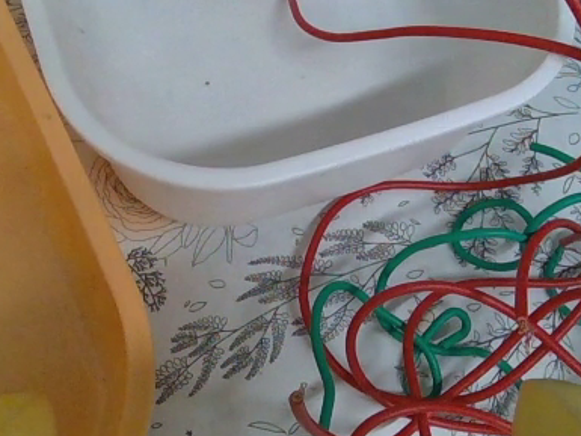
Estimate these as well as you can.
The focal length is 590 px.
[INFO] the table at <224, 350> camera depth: 19 cm
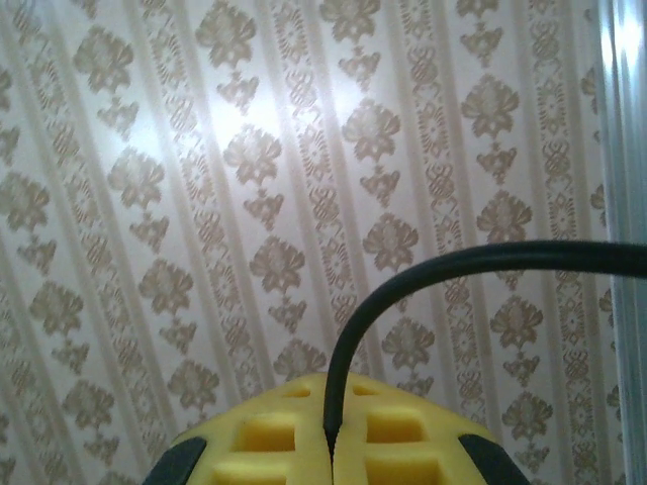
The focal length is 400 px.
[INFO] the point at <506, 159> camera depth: 47 cm
